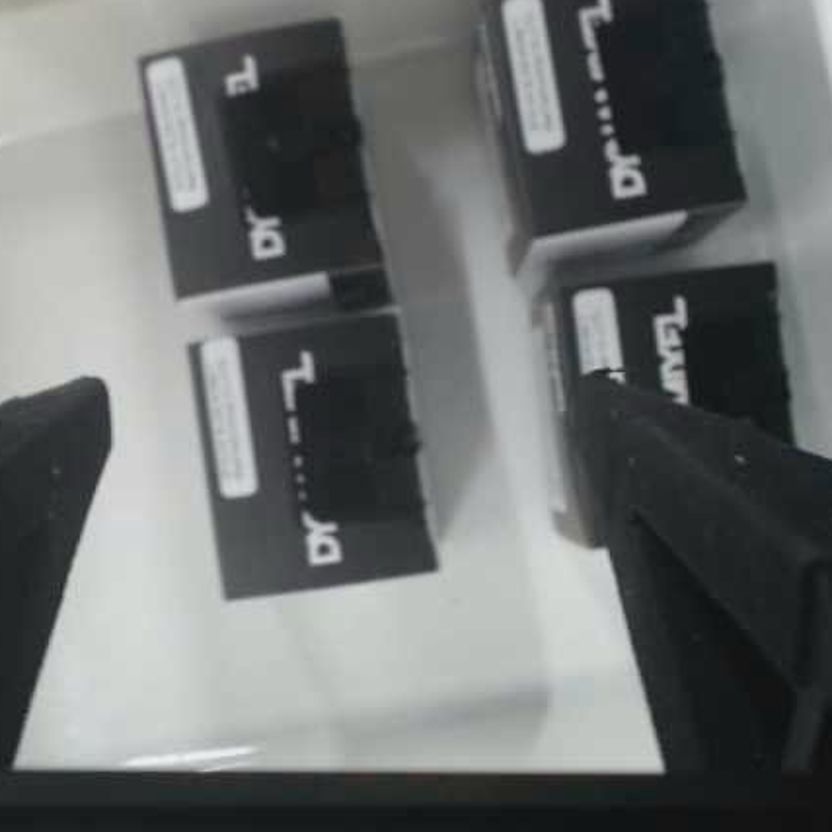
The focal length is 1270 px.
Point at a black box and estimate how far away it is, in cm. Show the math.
Pixel: (256, 129)
Edges: (238, 37), (284, 304)
Apparent size = sqrt((284 - 238)^2 + (304 - 37)^2) = 271 px
Actual size: about 6.0 cm
Depth = focal length * actual size / apparent size = 1270 * 6.0 / 271 = 28.1 cm
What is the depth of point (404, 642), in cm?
32.7
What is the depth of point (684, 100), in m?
0.28
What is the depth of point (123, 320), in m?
0.34
